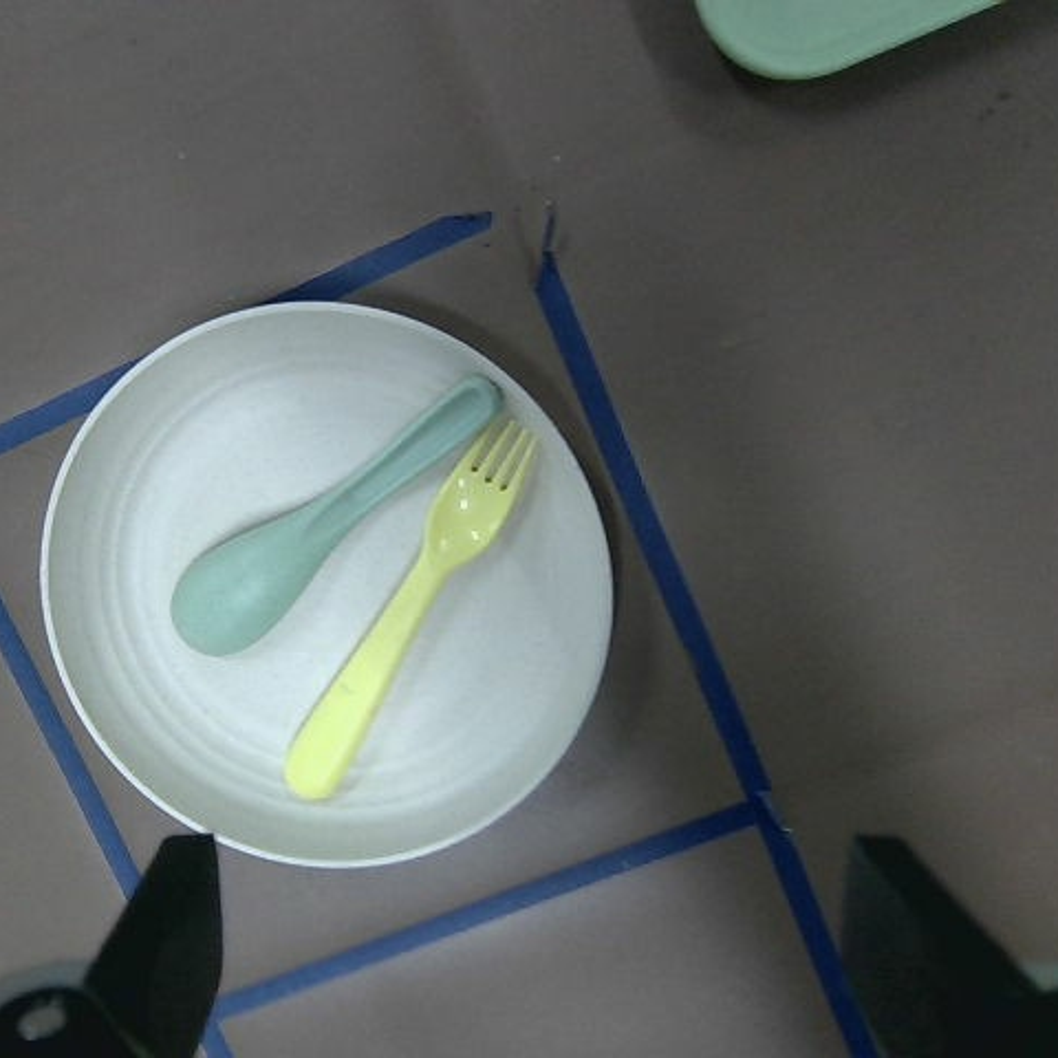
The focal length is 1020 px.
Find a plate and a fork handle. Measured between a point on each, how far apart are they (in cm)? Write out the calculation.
Plate: pixel (250, 413), depth ≈ 35.6 cm
Fork handle: pixel (322, 750), depth ≈ 36.7 cm
Offset across the image ≈ 12.3 cm
Depth offset = 36.7 − 35.6 = 1.1 cm
Straight-line distance = √(offset across the image² + depth offset²) = √(12.3² + 1.1²) = 12.3 cm
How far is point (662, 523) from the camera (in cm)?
35.8
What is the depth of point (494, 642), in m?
0.370
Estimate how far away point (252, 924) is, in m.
0.394
